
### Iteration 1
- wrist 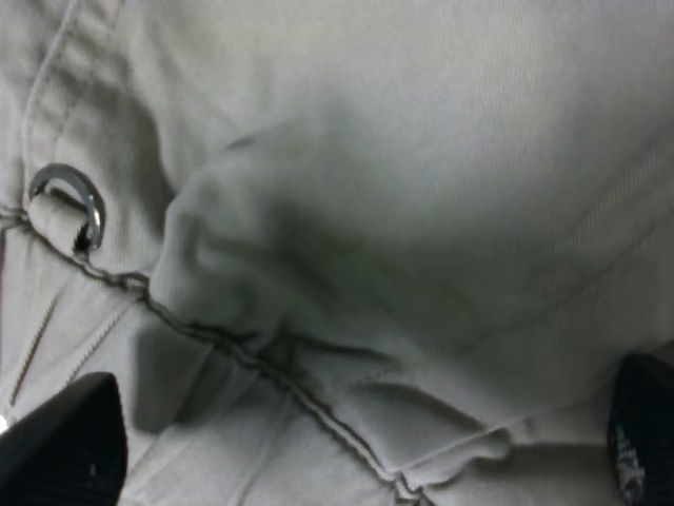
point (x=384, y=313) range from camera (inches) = 5.1

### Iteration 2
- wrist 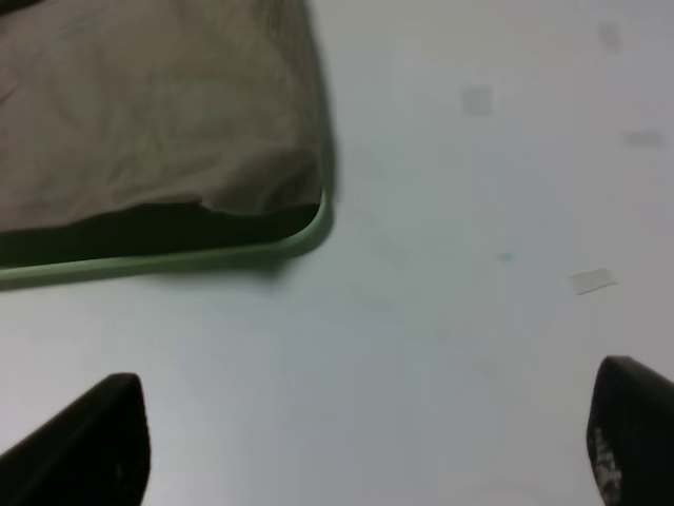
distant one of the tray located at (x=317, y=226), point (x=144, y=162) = tray located at (x=317, y=226)
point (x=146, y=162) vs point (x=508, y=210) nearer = point (x=146, y=162)
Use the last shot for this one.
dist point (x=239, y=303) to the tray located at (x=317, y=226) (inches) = 2.7
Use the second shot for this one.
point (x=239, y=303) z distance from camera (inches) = 15.0
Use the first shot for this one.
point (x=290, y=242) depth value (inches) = 5.1
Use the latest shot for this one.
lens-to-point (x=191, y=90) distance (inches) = 14.9
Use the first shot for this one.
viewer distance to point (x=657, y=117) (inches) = 4.3
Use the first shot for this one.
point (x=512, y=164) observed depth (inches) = 4.6
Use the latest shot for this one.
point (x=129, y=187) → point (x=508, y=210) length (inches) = 9.3
